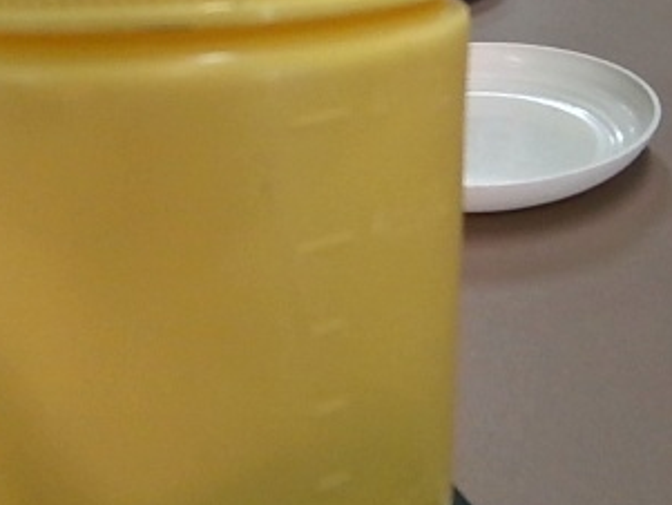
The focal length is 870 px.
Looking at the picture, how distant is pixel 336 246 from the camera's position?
0.077 m

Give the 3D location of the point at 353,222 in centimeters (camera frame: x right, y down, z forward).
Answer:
(0.2, -0.3, 7.7)

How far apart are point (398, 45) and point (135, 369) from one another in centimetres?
3.6

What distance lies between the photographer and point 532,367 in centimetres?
32.1

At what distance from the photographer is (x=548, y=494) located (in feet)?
0.893

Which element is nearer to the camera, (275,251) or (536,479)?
(275,251)

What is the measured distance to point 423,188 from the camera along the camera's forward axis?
8.2 cm

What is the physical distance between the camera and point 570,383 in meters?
0.312

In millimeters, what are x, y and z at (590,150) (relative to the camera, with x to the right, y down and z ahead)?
(130, -53, 444)

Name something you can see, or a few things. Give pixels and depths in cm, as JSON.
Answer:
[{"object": "cream plate", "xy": [563, 121], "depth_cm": 47.8}, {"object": "bottle", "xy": [173, 188], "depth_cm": 7.0}]

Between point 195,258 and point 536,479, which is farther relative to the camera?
point 536,479

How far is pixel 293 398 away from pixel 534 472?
0.216 m

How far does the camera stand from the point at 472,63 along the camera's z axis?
0.543m

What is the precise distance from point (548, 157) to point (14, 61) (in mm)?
400

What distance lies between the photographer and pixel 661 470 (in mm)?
277

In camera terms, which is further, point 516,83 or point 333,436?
point 516,83

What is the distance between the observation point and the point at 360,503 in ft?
0.295
